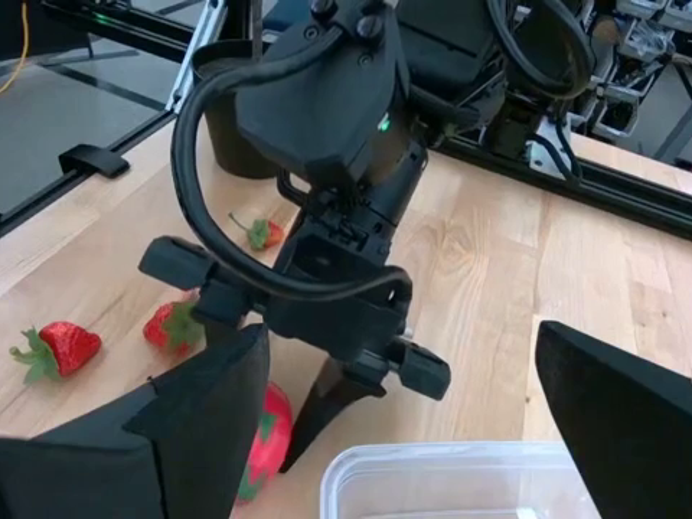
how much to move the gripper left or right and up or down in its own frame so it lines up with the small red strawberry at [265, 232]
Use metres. It's 0.087 metres left and 0.060 metres down.
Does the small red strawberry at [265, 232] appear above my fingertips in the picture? Yes.
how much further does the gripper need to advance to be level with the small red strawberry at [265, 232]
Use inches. That'd be 11.0 inches.
